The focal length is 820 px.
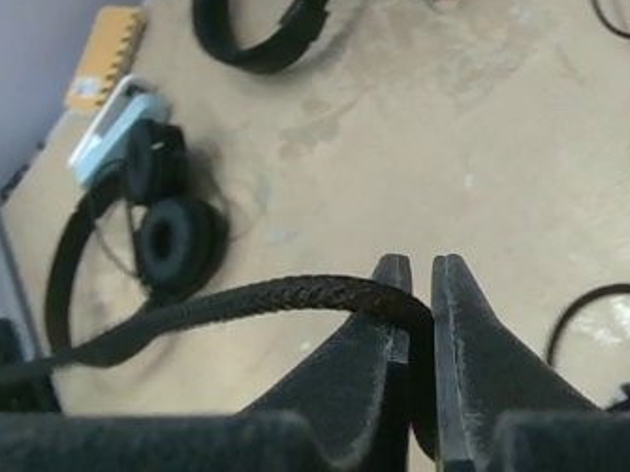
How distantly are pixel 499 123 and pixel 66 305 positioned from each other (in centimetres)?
40.7

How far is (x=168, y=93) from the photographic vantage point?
2.376ft

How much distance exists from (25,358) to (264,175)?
303mm

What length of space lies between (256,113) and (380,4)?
0.131m

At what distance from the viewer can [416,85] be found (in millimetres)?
529

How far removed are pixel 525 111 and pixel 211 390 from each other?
294mm

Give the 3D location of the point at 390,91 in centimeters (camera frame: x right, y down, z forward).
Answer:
(5.2, -9.7, 54.4)

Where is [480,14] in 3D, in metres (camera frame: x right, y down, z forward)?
(0.106, -0.142, 0.506)

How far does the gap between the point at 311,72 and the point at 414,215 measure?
16.0 centimetres

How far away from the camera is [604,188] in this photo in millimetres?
419

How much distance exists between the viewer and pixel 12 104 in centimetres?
87.7

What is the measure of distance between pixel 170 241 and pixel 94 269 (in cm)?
13.6

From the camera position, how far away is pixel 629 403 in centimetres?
38.4

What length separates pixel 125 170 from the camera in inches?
26.12

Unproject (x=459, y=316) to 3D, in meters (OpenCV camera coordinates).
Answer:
(0.019, 0.011, 0.108)

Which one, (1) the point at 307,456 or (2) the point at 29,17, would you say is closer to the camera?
(1) the point at 307,456

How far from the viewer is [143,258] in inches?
24.38

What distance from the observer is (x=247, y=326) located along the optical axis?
1.919 ft

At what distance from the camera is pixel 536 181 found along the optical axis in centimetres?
45.0

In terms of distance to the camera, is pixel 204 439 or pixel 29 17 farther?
pixel 29 17
